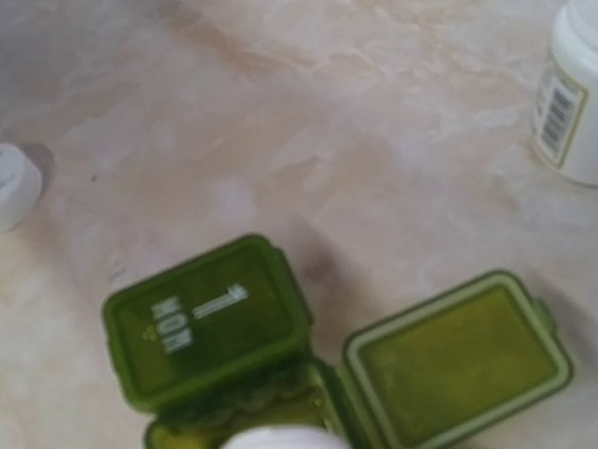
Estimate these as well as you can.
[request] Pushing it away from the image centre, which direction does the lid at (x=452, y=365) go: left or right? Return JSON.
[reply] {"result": "right"}
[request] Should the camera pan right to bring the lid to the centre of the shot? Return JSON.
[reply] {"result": "yes"}
